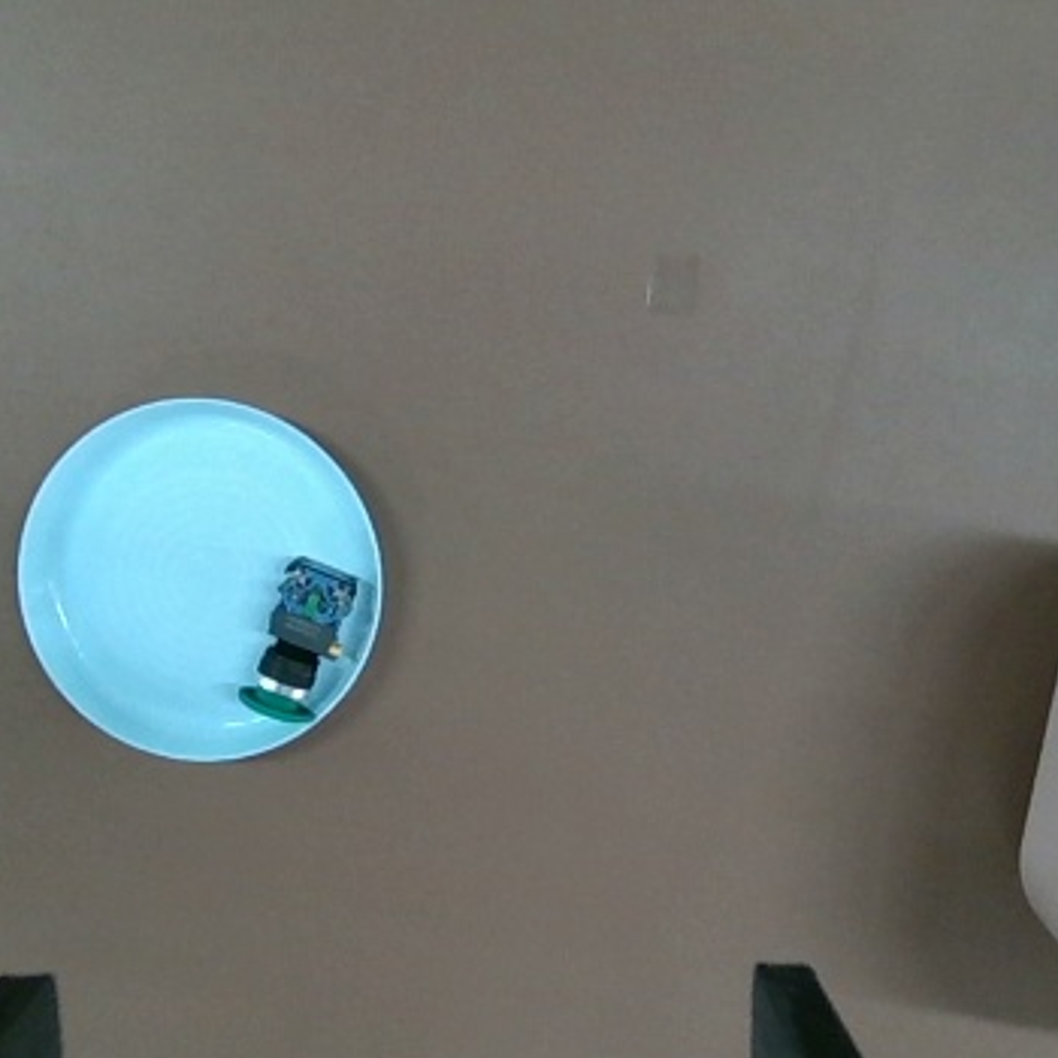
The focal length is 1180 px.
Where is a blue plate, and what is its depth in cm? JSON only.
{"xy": [170, 515], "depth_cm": 60.0}
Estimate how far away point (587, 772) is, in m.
0.613
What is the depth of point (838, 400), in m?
0.588
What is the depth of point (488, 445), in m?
0.594
